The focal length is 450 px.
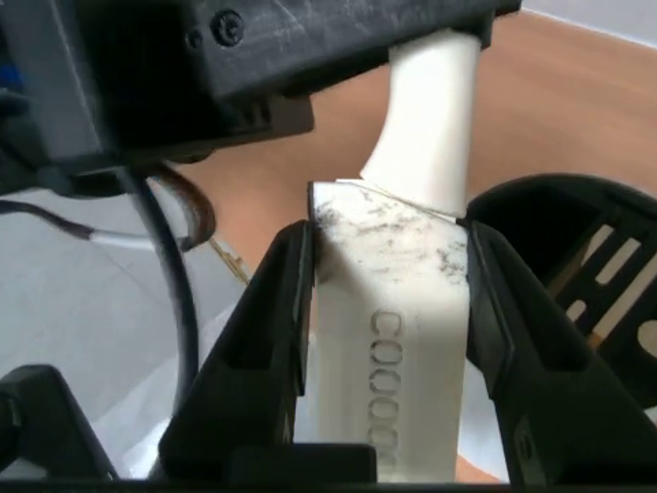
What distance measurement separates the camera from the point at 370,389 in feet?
0.383

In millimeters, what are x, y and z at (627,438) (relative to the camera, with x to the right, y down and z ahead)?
(45, 29, 65)

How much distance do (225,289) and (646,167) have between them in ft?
3.686

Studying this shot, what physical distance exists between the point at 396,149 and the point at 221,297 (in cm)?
131.6

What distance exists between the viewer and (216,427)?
7.1 centimetres

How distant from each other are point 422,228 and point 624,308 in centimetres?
16.3

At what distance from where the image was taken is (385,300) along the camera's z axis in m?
0.114

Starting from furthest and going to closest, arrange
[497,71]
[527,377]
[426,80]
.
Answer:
[497,71]
[426,80]
[527,377]

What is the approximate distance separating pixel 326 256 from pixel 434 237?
28 mm

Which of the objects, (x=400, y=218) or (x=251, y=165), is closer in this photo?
(x=400, y=218)

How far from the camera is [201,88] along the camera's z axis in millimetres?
115

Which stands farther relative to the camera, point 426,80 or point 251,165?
point 251,165

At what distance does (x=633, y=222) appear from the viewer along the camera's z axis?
0.772 feet

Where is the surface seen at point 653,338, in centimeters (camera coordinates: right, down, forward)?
(15.4, 4.4, 20.2)

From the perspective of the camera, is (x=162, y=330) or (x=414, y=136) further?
(x=162, y=330)

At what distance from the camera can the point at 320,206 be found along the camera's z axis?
0.388ft

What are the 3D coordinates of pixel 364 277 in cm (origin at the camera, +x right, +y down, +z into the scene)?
(0.9, 0.8, 11.5)

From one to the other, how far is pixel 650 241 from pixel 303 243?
0.210 m

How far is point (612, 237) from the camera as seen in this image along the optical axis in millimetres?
235

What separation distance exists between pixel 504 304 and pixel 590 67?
2.248 feet

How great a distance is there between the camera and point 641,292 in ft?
0.706

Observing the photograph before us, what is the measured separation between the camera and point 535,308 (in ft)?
0.302

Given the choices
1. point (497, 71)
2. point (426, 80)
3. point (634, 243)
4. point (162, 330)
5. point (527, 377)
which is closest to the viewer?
point (527, 377)
